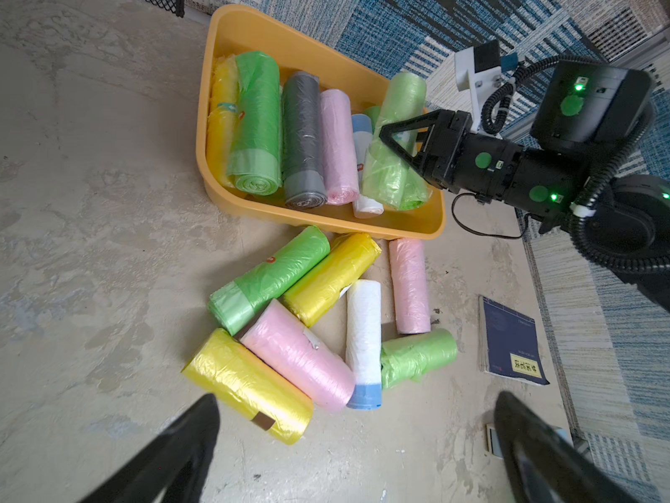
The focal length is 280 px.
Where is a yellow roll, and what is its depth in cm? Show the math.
Pixel: (225, 369)
Edge pixels: (200, 349), (303, 431)
Size in the image = √((303 − 200)² + (431 − 349)²) = 132 px
Actual size ≈ 12.5 cm
Distance = focal length × actual size / size in the image = 280 × 12.5 / 132 = 26.5 cm
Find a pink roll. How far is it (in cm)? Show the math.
Pixel: (278, 339)
Edge pixels: (257, 320), (350, 396)
Size in the image = √((350 − 257)² + (396 − 320)²) = 120 px
Actual size ≈ 12.8 cm
Distance = focal length × actual size / size in the image = 280 × 12.8 / 120 = 29.9 cm
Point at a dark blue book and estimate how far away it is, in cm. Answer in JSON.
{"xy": [510, 350], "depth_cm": 54.3}
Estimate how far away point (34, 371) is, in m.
0.221
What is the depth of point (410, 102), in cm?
34.2
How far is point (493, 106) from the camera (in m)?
0.291
